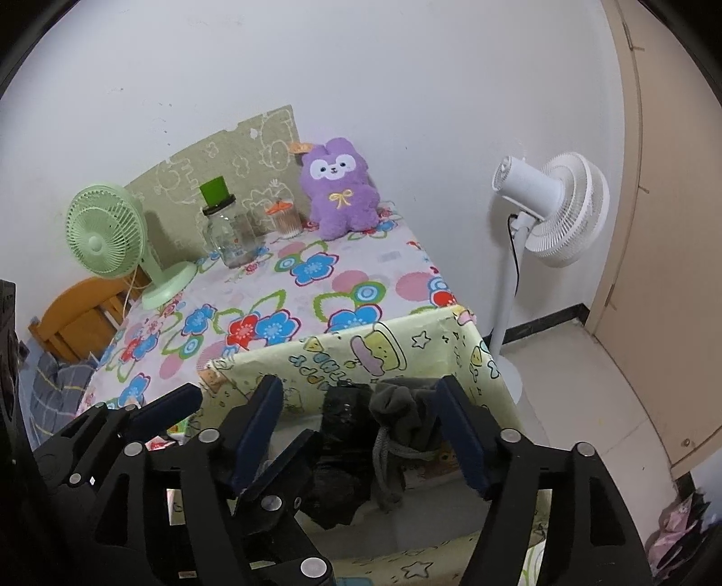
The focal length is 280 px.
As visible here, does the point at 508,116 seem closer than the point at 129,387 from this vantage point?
No

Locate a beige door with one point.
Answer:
(668, 226)

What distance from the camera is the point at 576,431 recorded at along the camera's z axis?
28.13 inches

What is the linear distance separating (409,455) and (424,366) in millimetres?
73

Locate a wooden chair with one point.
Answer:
(77, 316)

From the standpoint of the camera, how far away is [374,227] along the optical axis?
0.517 m

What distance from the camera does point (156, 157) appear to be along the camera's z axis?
1.520 ft

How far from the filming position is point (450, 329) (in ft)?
0.606

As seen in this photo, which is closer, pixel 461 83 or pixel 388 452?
pixel 388 452

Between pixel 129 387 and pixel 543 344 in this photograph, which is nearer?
pixel 129 387

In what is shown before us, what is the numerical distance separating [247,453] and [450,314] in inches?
5.87

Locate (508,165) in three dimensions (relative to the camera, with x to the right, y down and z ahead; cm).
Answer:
(31.5, -30.3, 46.7)

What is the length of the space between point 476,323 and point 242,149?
91.3 centimetres

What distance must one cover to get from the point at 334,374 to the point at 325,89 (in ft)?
1.896

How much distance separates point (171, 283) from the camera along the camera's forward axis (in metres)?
0.536

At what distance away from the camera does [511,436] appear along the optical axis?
2.80 inches

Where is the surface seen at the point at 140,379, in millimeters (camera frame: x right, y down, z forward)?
(-360, 116, 342)

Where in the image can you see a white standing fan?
(555, 208)

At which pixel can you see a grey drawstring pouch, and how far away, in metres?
[406, 419], 0.148 metres

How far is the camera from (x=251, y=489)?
0.246ft

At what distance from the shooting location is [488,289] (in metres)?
0.855
